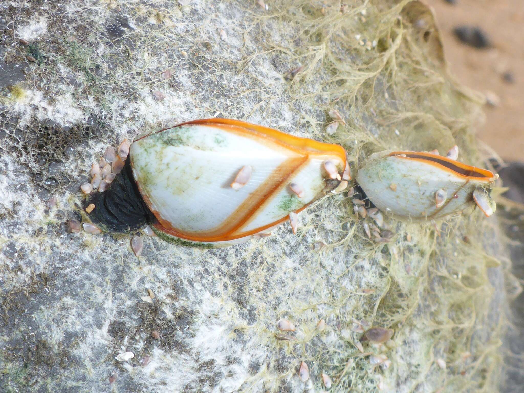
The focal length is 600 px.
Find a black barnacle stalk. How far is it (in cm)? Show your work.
Location: (120, 204)
Endpoints: (113, 231), (130, 159)
Size in pixels = √((130 − 113)² + (231 − 159)²) = 74 px
True size ≈ 1.3 cm
Distance from the camera = focal length × true size ÷ size in pixels = 600 × 1.3 ÷ 74 = 10.5 cm
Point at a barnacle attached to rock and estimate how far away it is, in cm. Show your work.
Location: (214, 182)
Endpoints: (86, 190), (348, 169)
Size in pixels = √((348 − 86)² + (190 − 169)²) = 263 px
True size ≈ 4.2 cm
Distance from the camera = focal length × true size ÷ size in pixels = 600 × 4.2 ÷ 263 = 9.6 cm
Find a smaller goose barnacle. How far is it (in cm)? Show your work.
Location: (425, 184)
Endpoints: (357, 179), (491, 189)
Size in pixels = √((491 − 357)² + (189 − 179)²) = 134 px
True size ≈ 2.7 cm
Distance from the camera = focal length × true size ÷ size in pixels = 600 × 2.7 ÷ 134 = 12.1 cm
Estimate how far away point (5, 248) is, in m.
0.104
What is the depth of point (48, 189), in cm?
10.7
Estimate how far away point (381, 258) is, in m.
0.135
